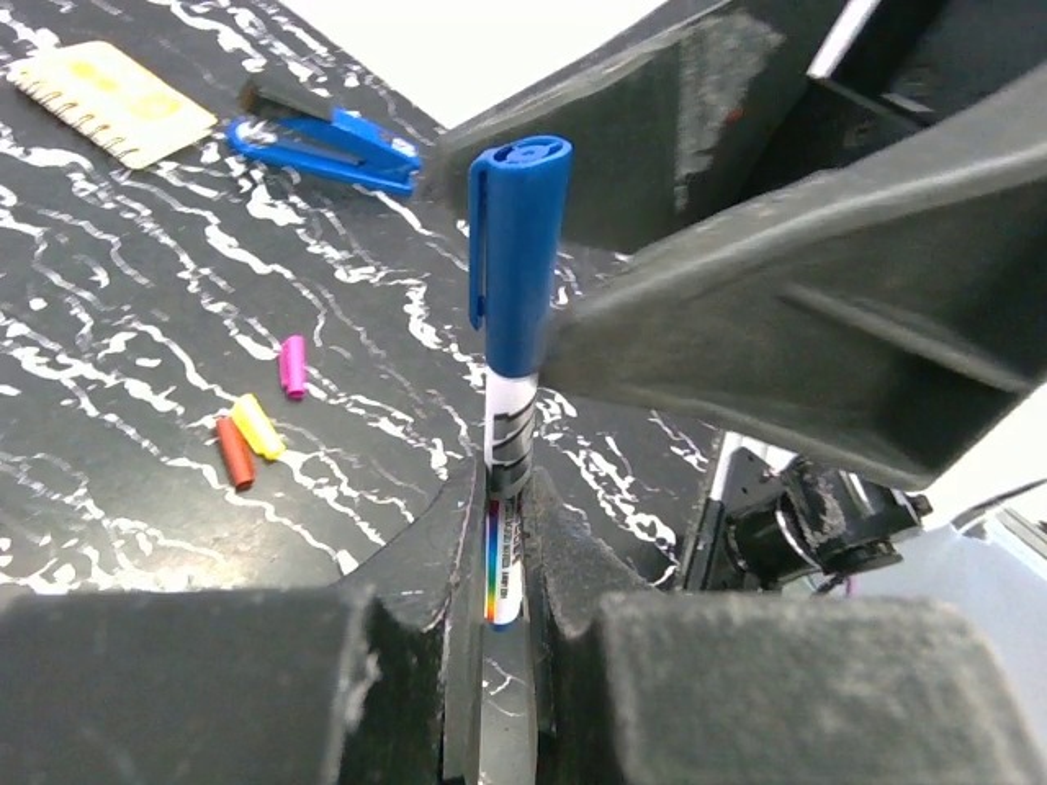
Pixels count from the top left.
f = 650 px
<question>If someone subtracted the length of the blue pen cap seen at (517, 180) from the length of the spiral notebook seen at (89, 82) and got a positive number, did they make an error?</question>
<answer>no</answer>
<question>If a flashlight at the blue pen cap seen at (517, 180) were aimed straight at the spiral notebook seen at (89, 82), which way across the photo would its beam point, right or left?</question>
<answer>left</answer>
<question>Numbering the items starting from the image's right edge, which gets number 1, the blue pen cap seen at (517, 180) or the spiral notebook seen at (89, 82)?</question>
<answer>the blue pen cap</answer>
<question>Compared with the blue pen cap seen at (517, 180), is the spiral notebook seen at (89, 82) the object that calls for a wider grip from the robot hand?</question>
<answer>yes</answer>
